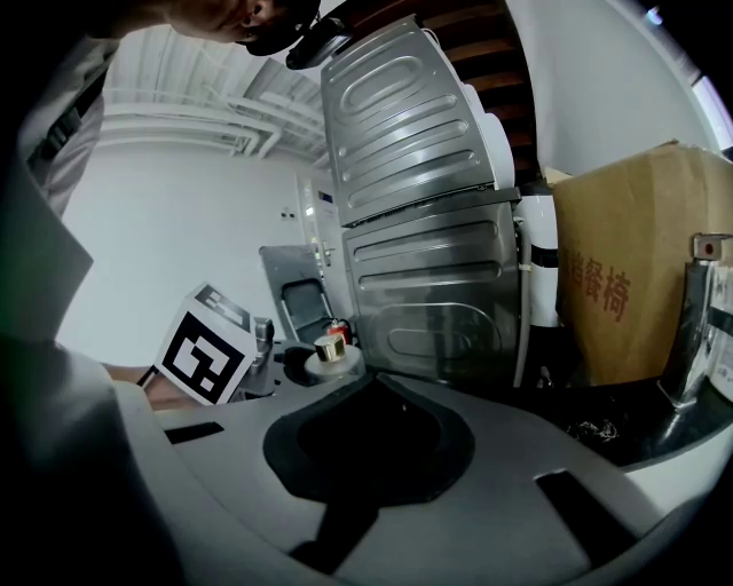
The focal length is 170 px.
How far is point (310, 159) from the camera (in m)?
2.031
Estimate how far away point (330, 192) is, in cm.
224.3
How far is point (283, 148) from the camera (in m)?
1.641
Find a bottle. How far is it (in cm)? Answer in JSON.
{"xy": [333, 348], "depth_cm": 16.7}
